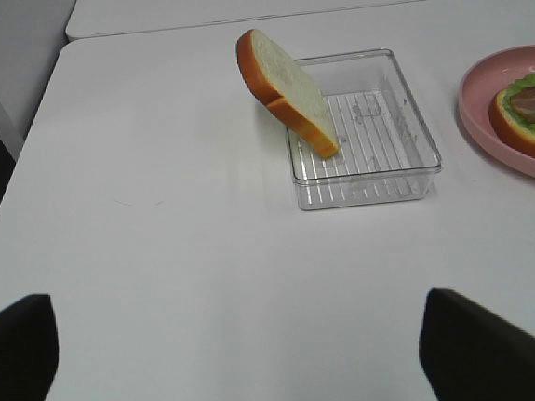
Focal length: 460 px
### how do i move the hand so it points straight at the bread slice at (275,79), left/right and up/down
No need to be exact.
40 mm right / 27 mm up.

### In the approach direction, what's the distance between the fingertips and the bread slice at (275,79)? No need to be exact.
344 mm.

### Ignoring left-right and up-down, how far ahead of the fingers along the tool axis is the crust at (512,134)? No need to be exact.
346 mm.

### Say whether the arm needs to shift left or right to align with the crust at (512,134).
Right.

